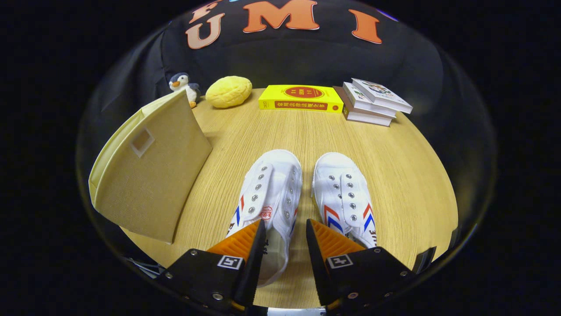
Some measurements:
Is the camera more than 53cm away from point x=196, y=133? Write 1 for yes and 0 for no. 0
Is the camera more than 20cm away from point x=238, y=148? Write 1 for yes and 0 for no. 1
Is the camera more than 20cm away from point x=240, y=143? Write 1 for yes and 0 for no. 1
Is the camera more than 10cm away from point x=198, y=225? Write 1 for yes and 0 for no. 1
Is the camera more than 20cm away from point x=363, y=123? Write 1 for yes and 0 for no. 1
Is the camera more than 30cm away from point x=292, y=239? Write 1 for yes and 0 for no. 0
